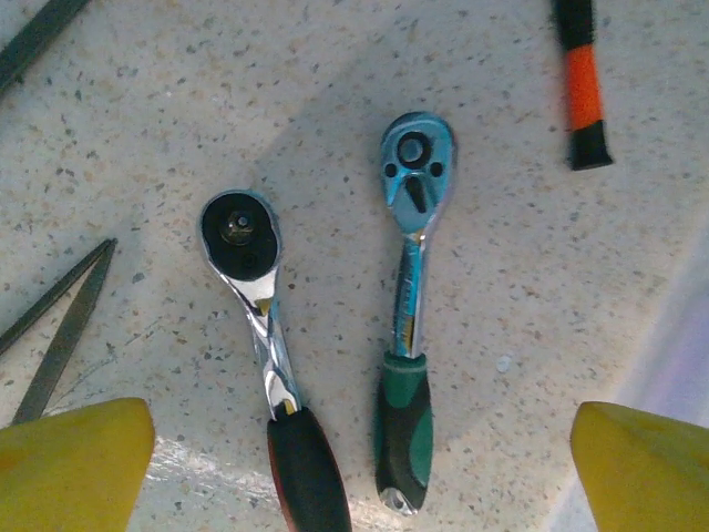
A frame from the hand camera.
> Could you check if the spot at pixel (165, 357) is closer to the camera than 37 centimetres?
yes
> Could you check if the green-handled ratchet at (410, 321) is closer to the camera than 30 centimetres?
yes
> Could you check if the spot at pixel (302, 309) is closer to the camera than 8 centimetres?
no
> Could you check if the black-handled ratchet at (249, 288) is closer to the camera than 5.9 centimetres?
no
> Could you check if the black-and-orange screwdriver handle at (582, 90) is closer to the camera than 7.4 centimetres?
no
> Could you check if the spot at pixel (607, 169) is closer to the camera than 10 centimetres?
no
